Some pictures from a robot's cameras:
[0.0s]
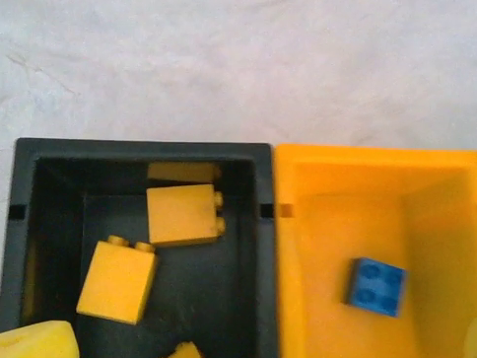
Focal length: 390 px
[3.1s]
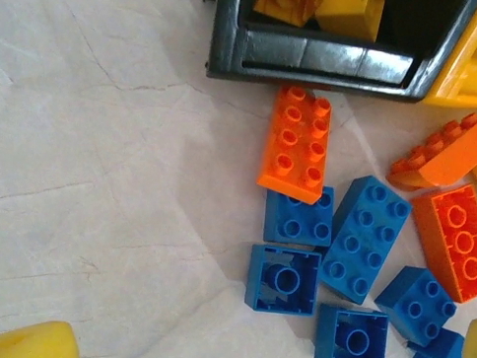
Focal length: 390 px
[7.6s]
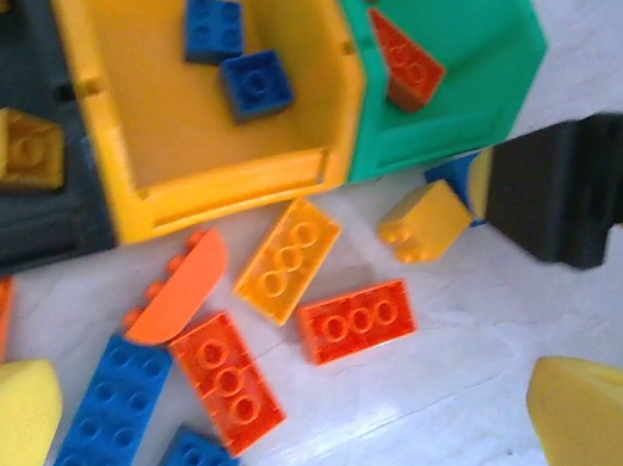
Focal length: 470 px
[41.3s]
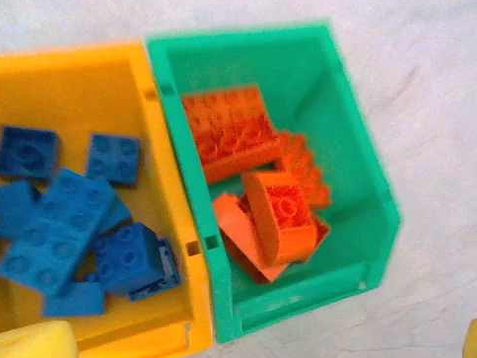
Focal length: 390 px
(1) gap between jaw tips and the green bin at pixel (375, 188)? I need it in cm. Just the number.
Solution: 16.5
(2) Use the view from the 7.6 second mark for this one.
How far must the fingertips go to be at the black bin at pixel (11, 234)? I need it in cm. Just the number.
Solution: 15.4
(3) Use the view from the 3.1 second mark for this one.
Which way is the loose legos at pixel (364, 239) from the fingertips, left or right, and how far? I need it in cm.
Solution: 5.2 right
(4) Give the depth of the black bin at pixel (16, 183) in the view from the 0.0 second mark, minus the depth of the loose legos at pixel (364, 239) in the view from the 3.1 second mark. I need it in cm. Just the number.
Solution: -3.8
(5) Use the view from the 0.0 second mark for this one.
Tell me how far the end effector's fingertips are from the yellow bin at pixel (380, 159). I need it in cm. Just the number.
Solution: 13.8
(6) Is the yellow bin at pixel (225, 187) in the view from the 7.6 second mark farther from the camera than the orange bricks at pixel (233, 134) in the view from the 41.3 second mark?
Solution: no
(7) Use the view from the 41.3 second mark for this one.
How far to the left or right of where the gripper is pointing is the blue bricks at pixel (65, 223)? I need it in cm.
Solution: 10.8 left
